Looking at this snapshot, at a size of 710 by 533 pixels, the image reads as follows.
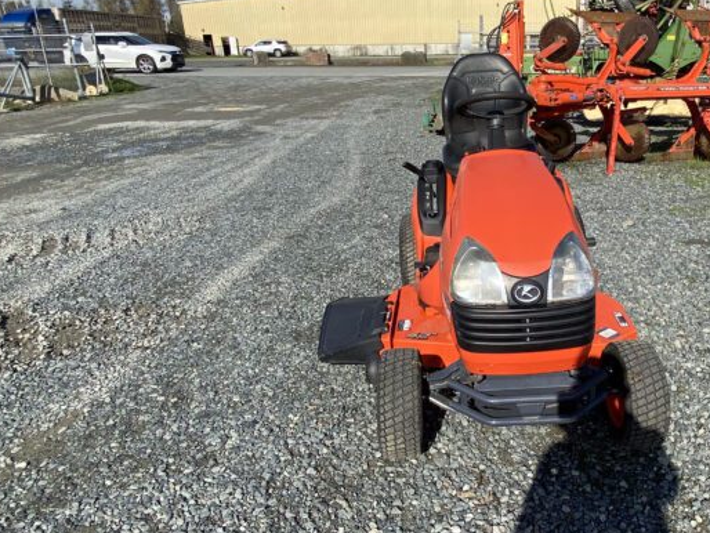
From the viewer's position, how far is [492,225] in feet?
8.40

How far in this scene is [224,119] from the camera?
1471 centimetres

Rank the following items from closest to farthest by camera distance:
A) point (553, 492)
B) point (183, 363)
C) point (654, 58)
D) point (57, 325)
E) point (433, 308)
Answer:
point (553, 492) < point (433, 308) < point (183, 363) < point (57, 325) < point (654, 58)

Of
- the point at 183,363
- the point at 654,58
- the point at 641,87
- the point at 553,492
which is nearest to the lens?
the point at 553,492

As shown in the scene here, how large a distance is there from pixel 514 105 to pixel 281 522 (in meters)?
2.40

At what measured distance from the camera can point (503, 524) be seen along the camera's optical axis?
252 centimetres

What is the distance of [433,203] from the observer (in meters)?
3.51

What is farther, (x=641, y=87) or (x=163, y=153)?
(x=163, y=153)

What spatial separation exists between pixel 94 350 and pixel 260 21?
47.1 m

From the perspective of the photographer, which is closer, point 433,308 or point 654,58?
point 433,308

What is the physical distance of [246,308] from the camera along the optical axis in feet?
15.6

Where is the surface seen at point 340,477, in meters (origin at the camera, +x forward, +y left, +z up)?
(2.90, 0.04, -0.93)

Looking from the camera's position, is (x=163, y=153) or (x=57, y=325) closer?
(x=57, y=325)

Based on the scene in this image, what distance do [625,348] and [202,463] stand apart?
1991mm

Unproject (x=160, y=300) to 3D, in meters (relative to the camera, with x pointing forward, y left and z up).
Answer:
(5.07, 1.37, -0.24)

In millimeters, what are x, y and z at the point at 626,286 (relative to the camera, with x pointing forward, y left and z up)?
(4489, -2022, -149)

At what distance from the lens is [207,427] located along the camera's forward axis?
341cm

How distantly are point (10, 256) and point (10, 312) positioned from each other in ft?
4.74

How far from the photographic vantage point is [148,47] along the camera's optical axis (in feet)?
97.2

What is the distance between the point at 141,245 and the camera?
20.9 ft

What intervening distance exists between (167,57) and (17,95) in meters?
12.2

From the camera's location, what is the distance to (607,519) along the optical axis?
243 centimetres

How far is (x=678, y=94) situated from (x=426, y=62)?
2858 cm
